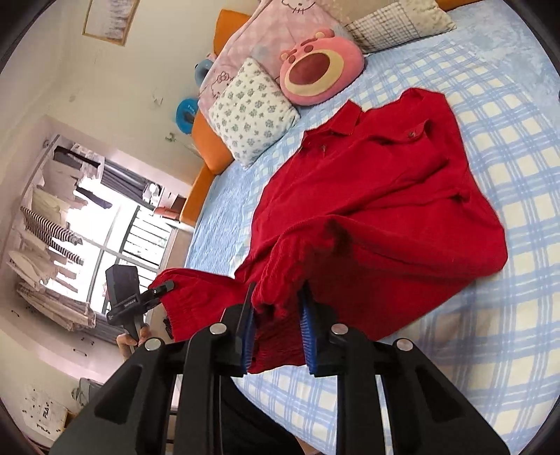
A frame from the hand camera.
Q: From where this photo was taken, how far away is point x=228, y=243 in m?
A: 0.81
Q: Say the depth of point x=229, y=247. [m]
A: 0.80
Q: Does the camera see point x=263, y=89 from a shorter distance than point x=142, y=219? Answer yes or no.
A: yes
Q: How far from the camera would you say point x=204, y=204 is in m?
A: 1.36
